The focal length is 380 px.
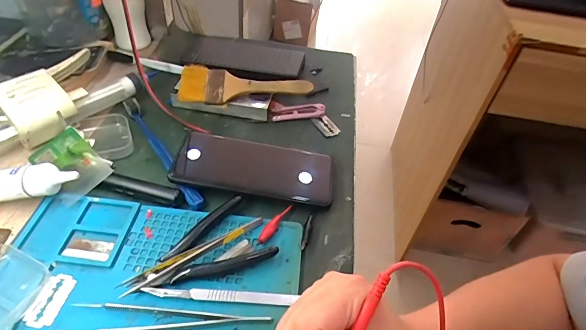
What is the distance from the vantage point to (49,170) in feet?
1.166

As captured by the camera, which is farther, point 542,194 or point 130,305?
point 542,194

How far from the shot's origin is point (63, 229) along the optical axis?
340mm

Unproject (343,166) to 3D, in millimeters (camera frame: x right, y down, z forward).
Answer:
(57, 2, 426)

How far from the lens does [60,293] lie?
30.2cm

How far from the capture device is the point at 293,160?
0.411 m

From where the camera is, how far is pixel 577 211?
1250 millimetres

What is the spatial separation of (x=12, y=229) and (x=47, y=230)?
3.7 cm

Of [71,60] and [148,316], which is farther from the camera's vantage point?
[71,60]

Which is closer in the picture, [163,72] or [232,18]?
[163,72]

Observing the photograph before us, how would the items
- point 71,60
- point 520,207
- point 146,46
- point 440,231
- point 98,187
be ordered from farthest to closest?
point 440,231 > point 520,207 > point 146,46 > point 71,60 > point 98,187

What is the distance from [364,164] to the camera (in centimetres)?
157.2

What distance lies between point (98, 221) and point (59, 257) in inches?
1.69

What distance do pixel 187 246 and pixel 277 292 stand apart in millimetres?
89

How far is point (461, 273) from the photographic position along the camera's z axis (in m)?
1.271

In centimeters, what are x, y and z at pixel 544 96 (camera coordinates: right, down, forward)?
(46.6, -12.6, 69.9)

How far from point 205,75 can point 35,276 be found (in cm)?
28.4

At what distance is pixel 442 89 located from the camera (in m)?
1.125

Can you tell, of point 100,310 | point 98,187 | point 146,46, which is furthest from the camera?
point 146,46

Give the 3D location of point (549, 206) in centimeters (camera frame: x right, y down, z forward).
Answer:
(85.5, 13.9, 125.8)

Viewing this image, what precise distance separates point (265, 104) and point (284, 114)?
0.089ft

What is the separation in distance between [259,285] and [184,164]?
0.510 ft

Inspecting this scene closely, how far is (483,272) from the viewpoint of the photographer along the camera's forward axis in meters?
1.258
